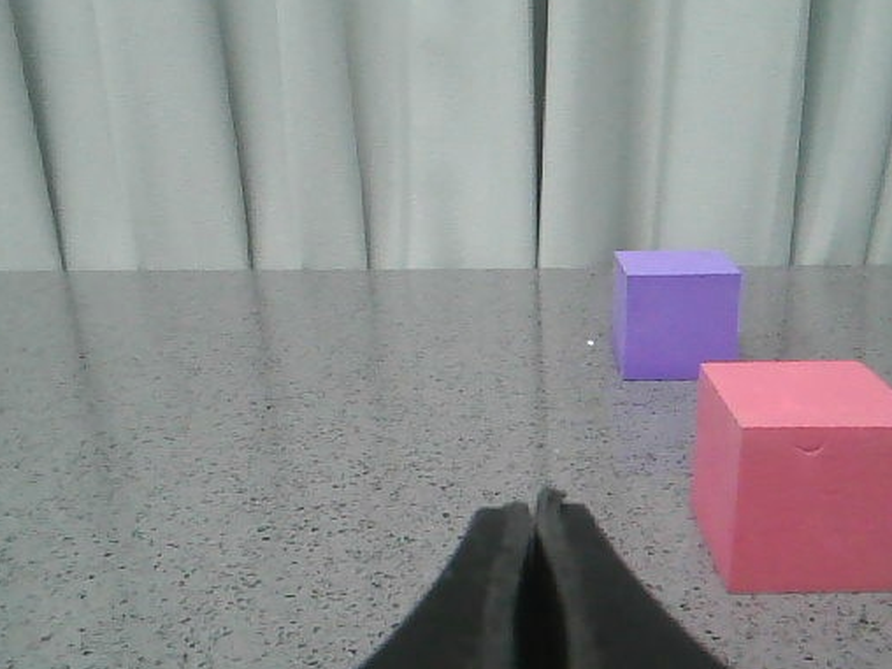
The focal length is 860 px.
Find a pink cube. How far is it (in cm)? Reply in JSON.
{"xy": [812, 459], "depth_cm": 26.9}
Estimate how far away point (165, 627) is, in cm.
27.3
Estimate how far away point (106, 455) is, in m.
0.391
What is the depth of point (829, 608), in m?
0.276
